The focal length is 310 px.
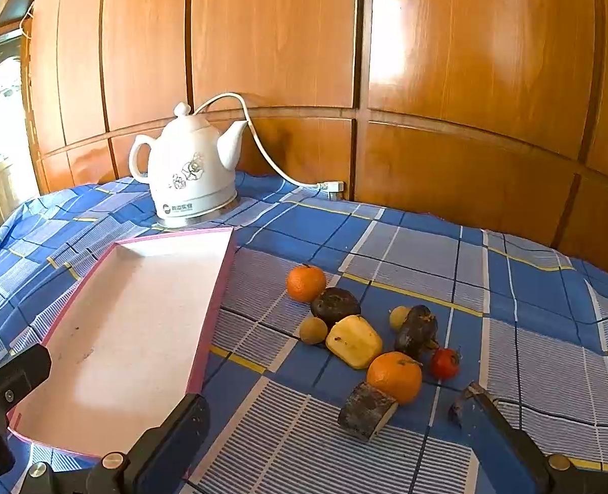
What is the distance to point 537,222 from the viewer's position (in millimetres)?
428

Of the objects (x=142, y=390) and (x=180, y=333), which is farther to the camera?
(x=180, y=333)

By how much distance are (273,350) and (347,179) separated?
1.278ft

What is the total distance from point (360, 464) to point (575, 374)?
245mm

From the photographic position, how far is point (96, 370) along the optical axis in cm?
23.2

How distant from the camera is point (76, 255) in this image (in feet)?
1.342

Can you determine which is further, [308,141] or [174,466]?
[308,141]

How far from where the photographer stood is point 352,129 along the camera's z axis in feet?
1.702

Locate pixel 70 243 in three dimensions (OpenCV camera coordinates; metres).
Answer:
(-0.436, -0.030, 0.461)

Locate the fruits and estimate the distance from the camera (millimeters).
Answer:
(367,340), 239 millimeters

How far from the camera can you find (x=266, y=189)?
60.7 centimetres

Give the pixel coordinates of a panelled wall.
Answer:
(443,77)

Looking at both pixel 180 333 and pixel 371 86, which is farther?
pixel 371 86

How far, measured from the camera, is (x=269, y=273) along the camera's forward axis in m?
0.360

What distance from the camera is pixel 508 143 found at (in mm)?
403

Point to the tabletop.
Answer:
(569, 355)

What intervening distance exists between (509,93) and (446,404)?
457 millimetres

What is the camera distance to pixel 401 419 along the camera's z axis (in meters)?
0.194

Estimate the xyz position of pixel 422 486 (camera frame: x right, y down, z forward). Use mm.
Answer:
(75, 153, 145)

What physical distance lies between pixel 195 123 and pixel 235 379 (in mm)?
406
